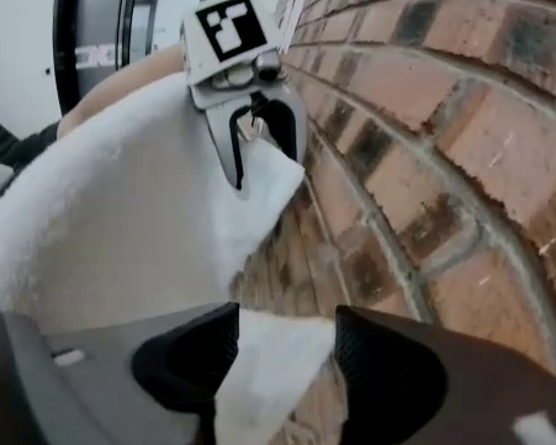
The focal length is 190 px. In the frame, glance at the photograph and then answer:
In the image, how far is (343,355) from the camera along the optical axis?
0.085 m

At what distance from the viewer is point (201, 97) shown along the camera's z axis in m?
0.160

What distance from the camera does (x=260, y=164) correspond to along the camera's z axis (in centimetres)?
21.0

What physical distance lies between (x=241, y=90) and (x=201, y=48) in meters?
0.059

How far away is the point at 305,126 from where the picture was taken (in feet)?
0.670

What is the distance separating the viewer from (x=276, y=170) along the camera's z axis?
213 mm

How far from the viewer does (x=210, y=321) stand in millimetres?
67

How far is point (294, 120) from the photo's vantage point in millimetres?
198

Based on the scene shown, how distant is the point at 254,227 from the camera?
0.804ft

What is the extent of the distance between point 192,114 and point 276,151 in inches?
4.11

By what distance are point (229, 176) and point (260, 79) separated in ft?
0.366

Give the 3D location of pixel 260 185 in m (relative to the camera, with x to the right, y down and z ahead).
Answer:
(-0.021, -0.044, 0.220)

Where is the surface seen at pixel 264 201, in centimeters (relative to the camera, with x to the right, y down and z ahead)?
(-1.7, -2.6, 22.9)

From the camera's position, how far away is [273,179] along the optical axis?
21.7 cm

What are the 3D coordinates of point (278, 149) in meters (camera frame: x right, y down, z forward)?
(0.000, -0.085, 0.208)
